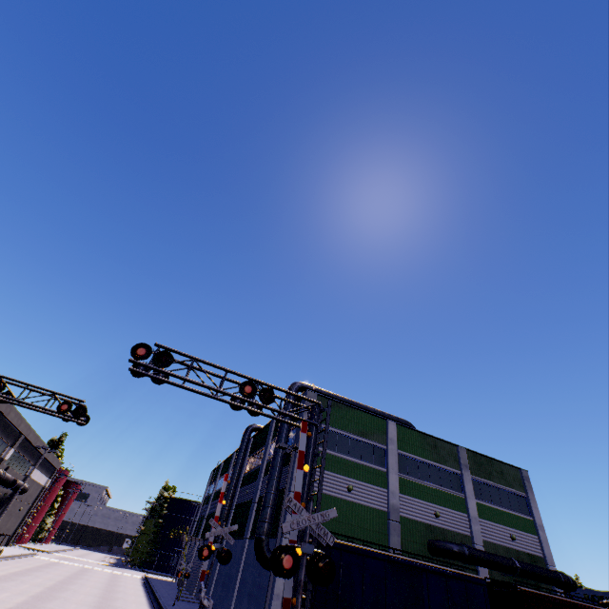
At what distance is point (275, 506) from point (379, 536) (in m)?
7.78

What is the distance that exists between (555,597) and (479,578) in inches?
240

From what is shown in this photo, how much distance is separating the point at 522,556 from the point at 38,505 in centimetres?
7603

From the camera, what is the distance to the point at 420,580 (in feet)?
62.1

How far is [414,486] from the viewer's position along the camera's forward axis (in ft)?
81.6

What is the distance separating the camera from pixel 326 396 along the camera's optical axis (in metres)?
25.9

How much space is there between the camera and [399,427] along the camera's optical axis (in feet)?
90.3

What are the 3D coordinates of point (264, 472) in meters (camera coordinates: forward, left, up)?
(27.95, 3.71, -15.42)

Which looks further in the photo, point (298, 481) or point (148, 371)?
point (148, 371)

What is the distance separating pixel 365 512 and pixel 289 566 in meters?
16.2

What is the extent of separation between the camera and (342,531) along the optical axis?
2072 centimetres

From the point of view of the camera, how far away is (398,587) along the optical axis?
18219mm

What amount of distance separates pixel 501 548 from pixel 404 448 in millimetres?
10690

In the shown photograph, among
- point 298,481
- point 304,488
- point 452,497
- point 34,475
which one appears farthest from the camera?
point 34,475

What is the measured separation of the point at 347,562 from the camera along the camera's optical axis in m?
15.3

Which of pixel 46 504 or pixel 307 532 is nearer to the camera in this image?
pixel 307 532

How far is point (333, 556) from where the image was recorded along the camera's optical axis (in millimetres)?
15188

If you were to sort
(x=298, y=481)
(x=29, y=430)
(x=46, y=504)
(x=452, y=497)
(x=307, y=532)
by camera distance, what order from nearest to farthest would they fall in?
1. (x=307, y=532)
2. (x=298, y=481)
3. (x=452, y=497)
4. (x=29, y=430)
5. (x=46, y=504)

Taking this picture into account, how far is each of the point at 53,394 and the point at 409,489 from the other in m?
25.7

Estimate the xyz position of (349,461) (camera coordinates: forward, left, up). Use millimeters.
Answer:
(23734, -3523, -12275)

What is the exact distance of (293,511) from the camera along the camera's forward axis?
9688 mm

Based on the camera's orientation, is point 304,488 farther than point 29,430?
No

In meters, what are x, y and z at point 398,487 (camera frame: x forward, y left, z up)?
(24.00, -7.39, -14.44)
